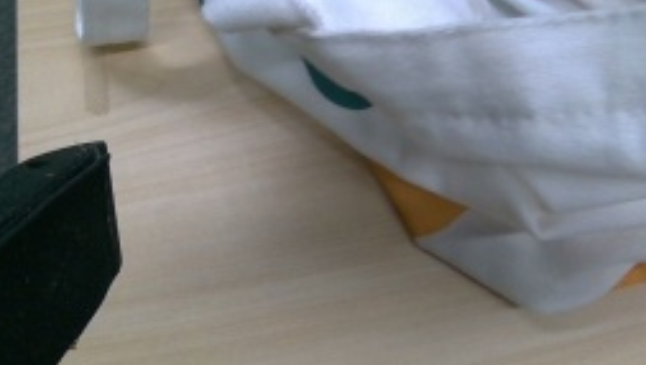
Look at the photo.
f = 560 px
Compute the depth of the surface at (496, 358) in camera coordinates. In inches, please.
Somewhere near 7.6 inches.
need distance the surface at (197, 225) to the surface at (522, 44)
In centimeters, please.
They're about 13.6 centimeters apart.
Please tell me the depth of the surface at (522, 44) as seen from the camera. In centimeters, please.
Depth: 12.4 centimeters.
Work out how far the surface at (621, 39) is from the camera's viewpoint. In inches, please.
The surface at (621, 39) sits about 4.7 inches away.
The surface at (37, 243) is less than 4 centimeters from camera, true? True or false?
False
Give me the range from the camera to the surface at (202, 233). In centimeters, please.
The depth is 21.1 centimeters.
